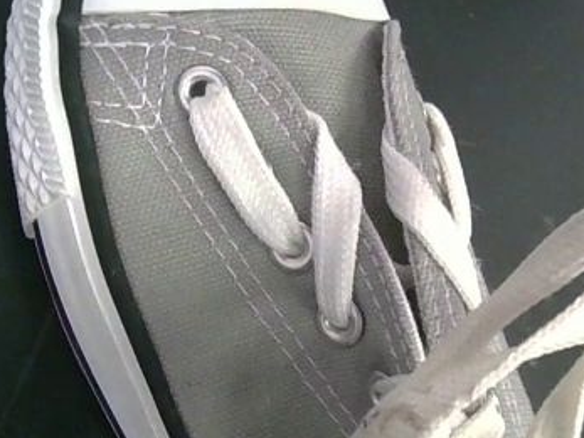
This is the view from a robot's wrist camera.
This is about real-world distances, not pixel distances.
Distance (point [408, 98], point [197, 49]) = 1.6 inches
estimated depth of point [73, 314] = 4.8 inches
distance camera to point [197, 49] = 4.9 inches
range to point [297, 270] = 4.8 inches
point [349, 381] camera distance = 4.7 inches
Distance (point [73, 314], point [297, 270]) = 1.6 inches
